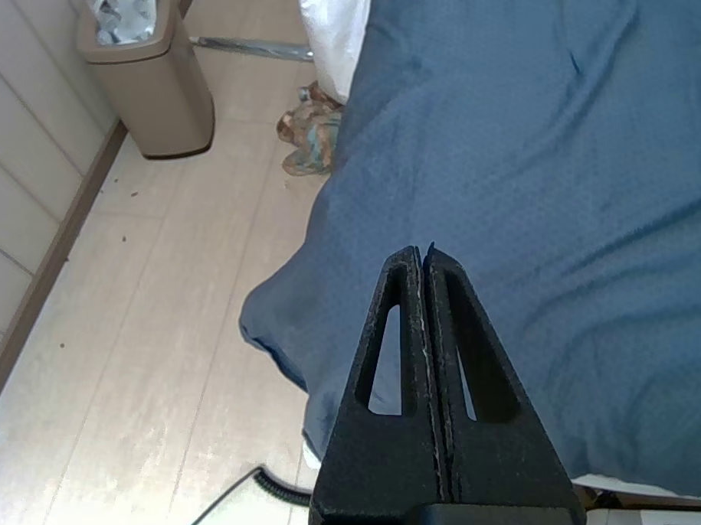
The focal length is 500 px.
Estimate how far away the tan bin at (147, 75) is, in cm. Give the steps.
Real span ≈ 22.2 cm
Opposite edges: (104, 91), (195, 58)
Span in pixels = √((195 − 104)² + (91 − 58)²) = 97 px
Depth = focal length × real span / span in pixels = 500 × 22.2 / 97 = 114.4 cm
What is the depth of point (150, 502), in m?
0.996
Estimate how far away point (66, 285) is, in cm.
121.3
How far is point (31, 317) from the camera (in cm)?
118.0
